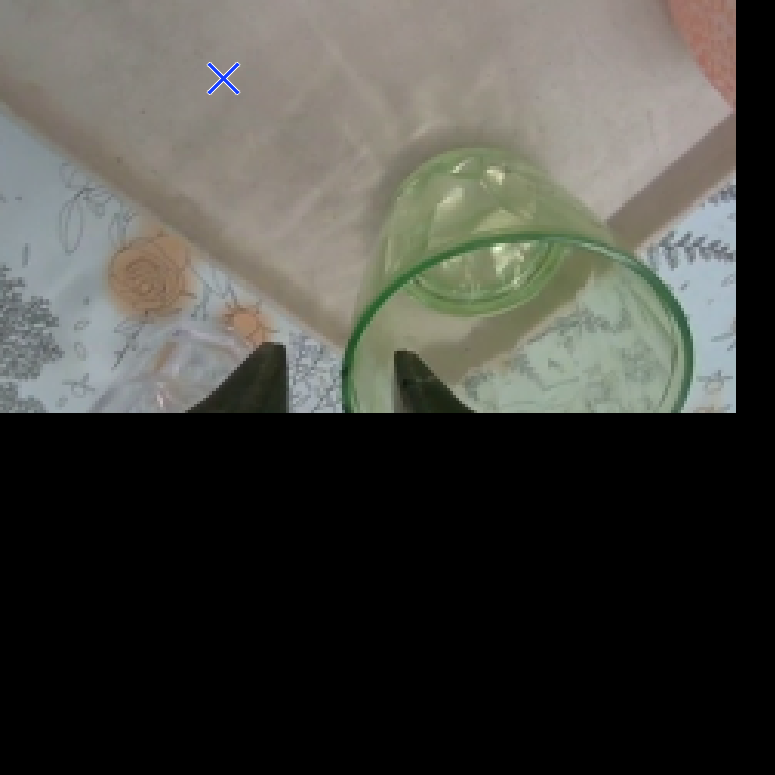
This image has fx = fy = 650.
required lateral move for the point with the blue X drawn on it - left
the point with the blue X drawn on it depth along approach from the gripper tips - 8.4 cm
